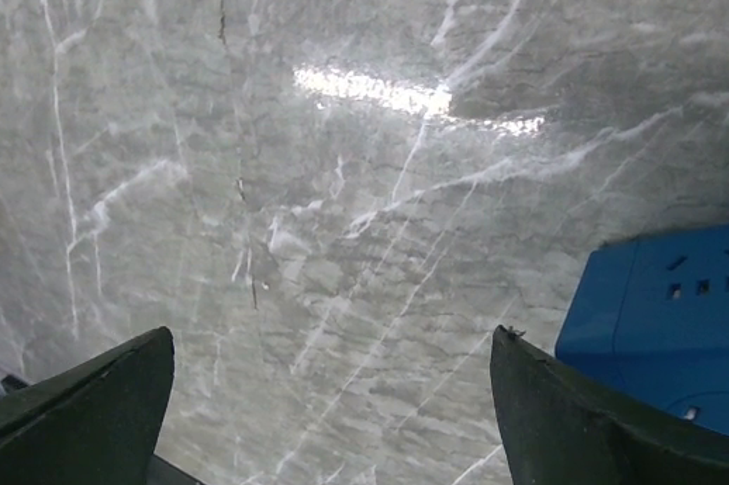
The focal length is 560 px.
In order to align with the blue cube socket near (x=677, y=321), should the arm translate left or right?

right

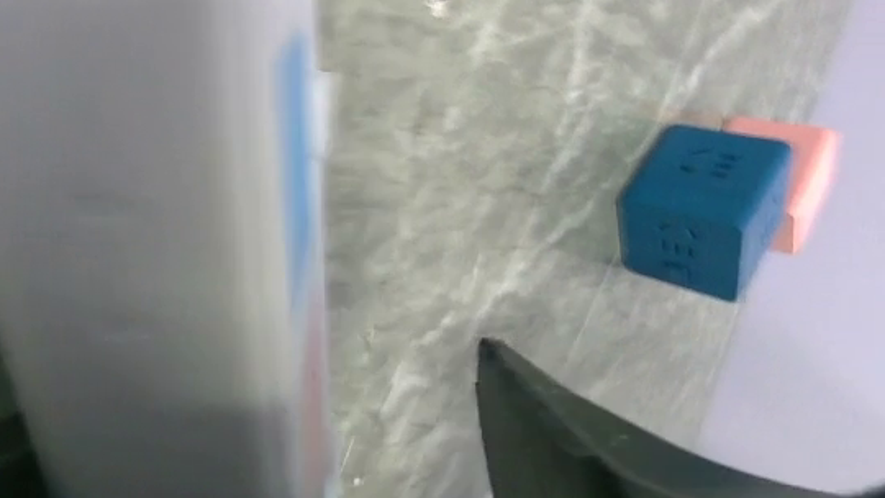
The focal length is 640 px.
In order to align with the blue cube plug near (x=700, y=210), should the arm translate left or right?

right

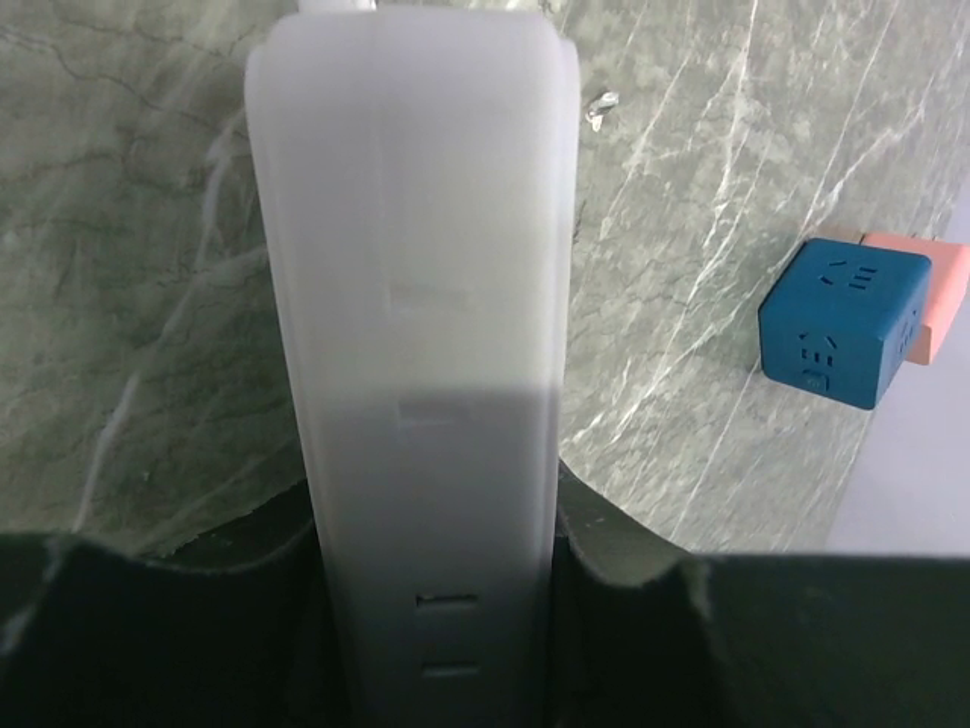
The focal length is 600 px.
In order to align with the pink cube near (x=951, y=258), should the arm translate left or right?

right

